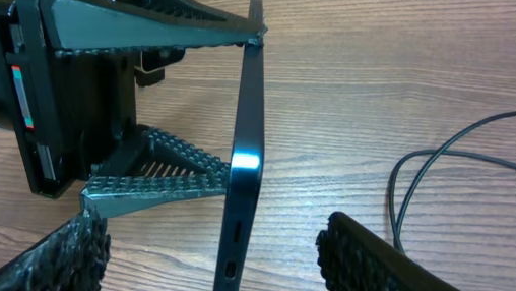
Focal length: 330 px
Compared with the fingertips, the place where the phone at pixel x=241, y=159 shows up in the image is higher.
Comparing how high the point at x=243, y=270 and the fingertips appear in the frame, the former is lower.
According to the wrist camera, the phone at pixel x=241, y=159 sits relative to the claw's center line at 3 cm up.
